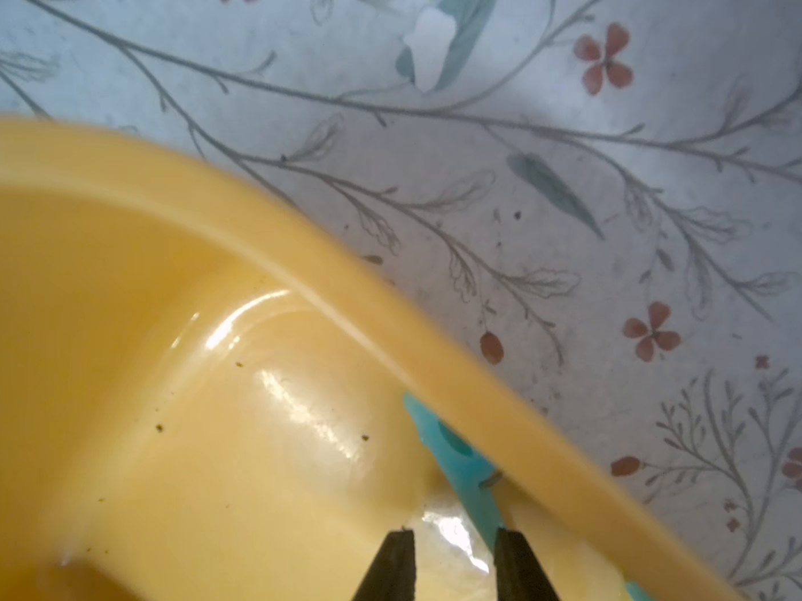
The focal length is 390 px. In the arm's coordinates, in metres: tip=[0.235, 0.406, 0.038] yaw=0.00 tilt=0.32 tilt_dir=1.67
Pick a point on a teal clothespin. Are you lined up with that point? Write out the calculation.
Teal clothespin: at (458, 455)
Spot straight below the gripper: (457, 521)
Gap right in the image ≈ 0.001 m
Gap up in the image ≈ 0.024 m
Image right, in the arm's axes = (cos(yaw), sin(yaw)) = (cos(0.00), sin(0.00)) = (1.000, 0.000)
Image up, in the arm's axes = (-sin(yaw), cos(yaw)) = (0.000, 1.000)
Move = gap right × image right + gap up × image up = 0.001 × (1.000, 0.000) + 0.024 × (0.000, 1.000) = (0.001, 0.024) m
New position = tip + move = (0.235, 0.406) + (0.001, 0.024) = (0.236, 0.430) m
Distance to move = √(0.001² + 0.024²) = 0.024 m
Lined up (within 0.02 m)? 0.024 ≥ 0.02, so no
